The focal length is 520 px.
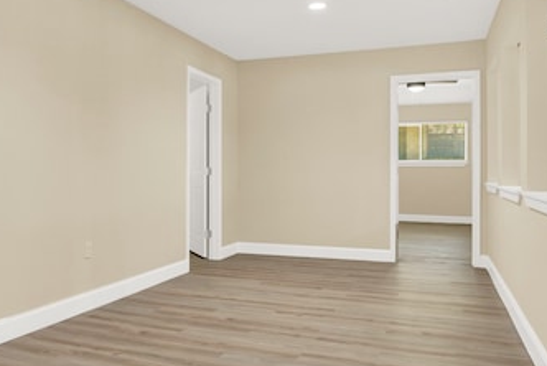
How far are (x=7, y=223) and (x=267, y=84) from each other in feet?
15.3

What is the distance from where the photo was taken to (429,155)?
12202mm

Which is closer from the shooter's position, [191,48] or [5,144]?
[5,144]

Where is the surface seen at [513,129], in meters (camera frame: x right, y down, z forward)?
(1.92, -0.43, 4.70)

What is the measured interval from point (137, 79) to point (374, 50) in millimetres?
3327

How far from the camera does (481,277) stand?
5.84 meters

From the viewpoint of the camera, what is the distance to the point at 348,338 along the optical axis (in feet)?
11.6

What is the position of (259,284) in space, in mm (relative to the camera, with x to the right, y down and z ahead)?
(-161, 1003, 5211)

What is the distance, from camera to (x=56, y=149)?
3.63m

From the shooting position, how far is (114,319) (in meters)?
3.75

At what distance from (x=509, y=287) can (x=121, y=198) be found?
10.6ft

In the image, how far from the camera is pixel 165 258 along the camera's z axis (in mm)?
5242

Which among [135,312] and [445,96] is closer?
[135,312]

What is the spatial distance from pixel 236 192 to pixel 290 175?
30.6 inches

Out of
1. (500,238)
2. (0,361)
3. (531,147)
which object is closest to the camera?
(0,361)

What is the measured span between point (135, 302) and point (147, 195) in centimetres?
108

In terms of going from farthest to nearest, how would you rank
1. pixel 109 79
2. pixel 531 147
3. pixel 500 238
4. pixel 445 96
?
pixel 445 96, pixel 500 238, pixel 109 79, pixel 531 147

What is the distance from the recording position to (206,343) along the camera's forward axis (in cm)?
328

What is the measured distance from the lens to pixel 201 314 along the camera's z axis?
401 centimetres

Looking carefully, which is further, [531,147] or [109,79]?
[109,79]

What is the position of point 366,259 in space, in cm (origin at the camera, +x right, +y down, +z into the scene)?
(111, 96, 681)

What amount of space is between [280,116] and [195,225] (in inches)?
73.5

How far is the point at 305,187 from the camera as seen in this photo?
708cm
